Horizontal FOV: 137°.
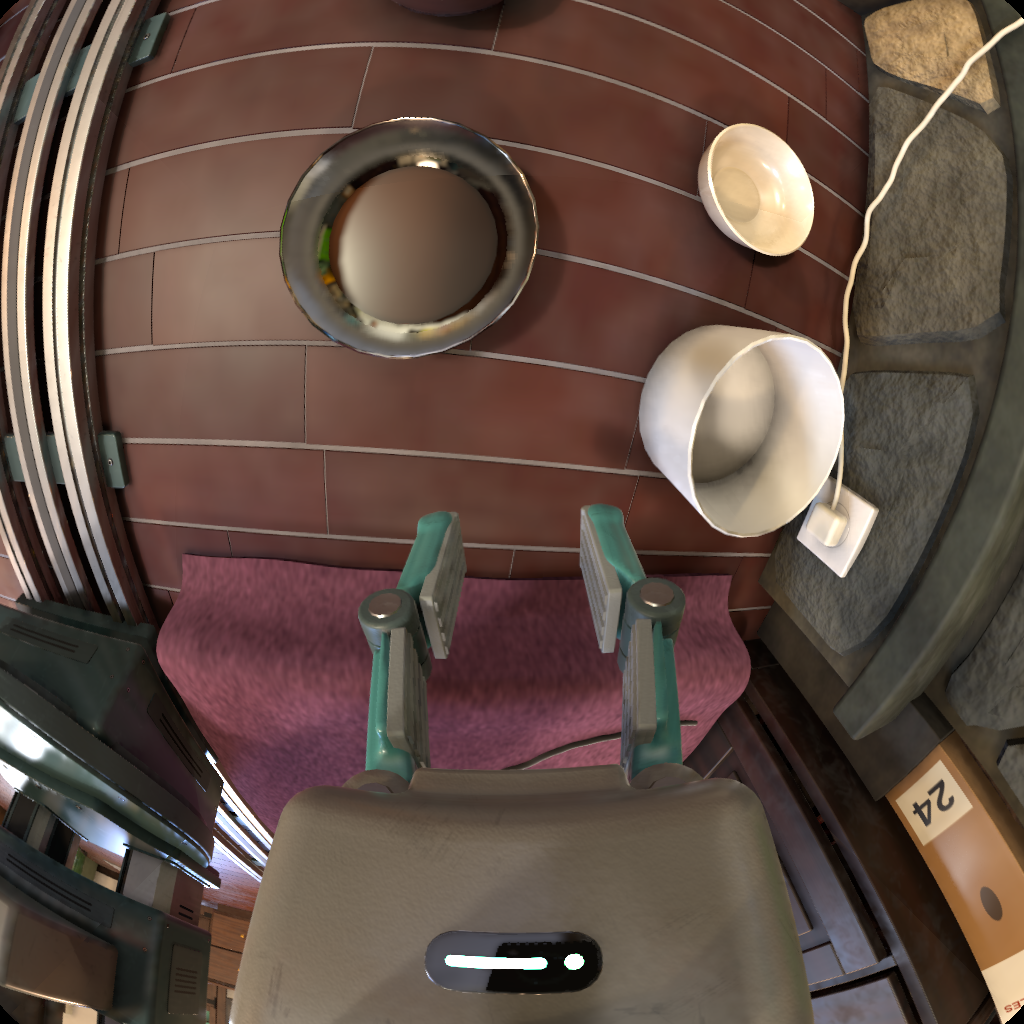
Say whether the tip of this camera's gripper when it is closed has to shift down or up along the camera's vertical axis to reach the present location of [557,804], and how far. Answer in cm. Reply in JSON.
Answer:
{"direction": "down", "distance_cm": 2.3}

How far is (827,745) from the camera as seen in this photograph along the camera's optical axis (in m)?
0.393

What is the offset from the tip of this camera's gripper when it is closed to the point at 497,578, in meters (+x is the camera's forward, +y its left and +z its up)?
(0.306, 0.018, -0.053)

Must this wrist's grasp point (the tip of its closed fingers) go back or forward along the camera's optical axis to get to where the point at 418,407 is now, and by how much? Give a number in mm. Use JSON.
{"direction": "forward", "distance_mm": 213}

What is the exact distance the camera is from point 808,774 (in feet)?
1.179

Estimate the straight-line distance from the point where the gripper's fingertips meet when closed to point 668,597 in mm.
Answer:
52

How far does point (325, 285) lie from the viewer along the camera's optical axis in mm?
271

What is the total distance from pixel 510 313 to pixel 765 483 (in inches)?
11.81

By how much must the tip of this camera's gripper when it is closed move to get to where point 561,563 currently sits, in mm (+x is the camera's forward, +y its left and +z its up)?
(313, -49, -38)

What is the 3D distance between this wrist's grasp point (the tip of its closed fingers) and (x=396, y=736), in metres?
0.074

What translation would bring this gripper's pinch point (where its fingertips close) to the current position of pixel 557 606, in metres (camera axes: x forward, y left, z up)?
(0.316, -0.046, -0.085)

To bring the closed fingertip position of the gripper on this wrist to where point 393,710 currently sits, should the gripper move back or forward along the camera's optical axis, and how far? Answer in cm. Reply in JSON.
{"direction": "back", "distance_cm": 6.0}

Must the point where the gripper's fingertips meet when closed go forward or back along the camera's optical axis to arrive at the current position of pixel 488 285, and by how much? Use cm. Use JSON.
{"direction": "forward", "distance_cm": 16.3}

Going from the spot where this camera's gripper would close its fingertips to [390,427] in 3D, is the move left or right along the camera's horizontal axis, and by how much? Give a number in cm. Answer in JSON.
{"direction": "left", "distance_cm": 10.7}

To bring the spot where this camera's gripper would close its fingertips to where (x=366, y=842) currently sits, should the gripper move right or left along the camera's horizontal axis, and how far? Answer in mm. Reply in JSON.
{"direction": "left", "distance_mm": 22}

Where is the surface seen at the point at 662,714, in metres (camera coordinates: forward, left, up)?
(0.071, -0.028, -0.038)

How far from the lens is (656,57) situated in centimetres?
21.2

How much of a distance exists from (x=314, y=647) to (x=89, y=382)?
352 mm

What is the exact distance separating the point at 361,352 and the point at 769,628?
635mm

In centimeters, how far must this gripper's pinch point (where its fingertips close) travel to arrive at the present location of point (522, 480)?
26.5
